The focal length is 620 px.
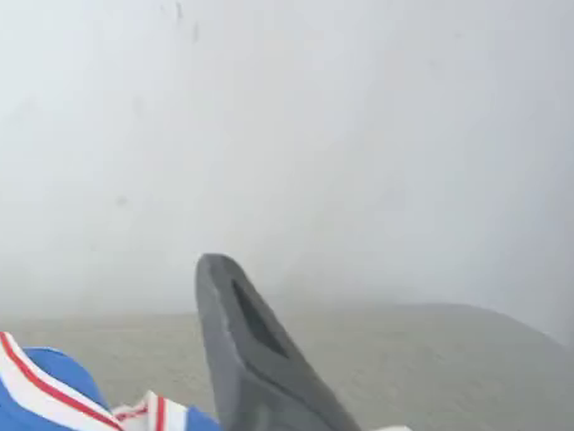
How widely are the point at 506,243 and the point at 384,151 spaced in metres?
0.278

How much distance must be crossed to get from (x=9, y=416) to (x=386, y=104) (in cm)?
46.7

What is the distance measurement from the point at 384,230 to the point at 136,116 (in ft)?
1.113

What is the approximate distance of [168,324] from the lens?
0.456 metres

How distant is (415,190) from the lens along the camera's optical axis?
0.722 meters

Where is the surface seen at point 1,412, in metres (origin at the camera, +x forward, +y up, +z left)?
(0.269, -0.094, 0.130)

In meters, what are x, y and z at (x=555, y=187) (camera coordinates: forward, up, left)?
(0.859, 0.034, -0.309)

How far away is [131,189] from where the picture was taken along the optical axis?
1.732 feet

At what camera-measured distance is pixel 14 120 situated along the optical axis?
0.436 meters

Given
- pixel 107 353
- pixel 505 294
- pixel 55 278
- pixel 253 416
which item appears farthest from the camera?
pixel 505 294

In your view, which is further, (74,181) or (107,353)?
(74,181)

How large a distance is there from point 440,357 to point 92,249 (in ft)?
0.999

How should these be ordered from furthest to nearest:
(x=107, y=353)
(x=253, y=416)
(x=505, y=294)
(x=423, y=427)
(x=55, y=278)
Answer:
1. (x=505, y=294)
2. (x=55, y=278)
3. (x=423, y=427)
4. (x=107, y=353)
5. (x=253, y=416)

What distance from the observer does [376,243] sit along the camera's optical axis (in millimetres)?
736

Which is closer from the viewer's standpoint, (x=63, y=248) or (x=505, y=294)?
(x=63, y=248)

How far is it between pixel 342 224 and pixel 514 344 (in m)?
0.188

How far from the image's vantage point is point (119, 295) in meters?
0.583

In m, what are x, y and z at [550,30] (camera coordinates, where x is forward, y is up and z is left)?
(0.701, 0.184, -0.253)

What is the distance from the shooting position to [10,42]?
1.328 feet

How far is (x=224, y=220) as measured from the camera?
0.604 meters

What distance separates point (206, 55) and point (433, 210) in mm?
360

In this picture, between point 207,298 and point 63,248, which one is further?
point 63,248

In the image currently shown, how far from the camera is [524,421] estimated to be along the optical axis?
522mm
